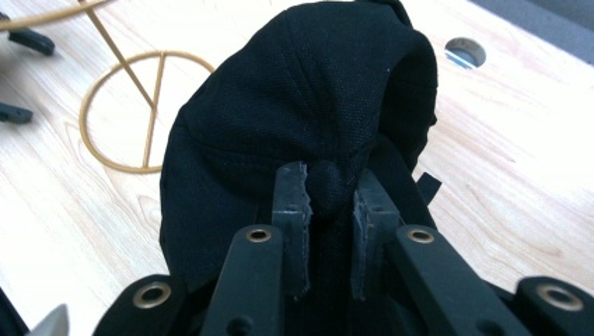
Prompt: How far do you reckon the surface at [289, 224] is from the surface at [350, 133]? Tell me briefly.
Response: Somewhere around 3.3 cm.

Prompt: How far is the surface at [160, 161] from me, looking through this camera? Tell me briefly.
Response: It's 31.1 cm away.

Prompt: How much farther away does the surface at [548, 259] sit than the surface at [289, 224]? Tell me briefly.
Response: The surface at [548, 259] is farther by 19.5 cm.

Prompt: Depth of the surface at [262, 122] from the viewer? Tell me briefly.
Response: Its depth is about 11.0 cm.

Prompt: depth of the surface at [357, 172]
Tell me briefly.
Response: Approximately 9.3 cm.

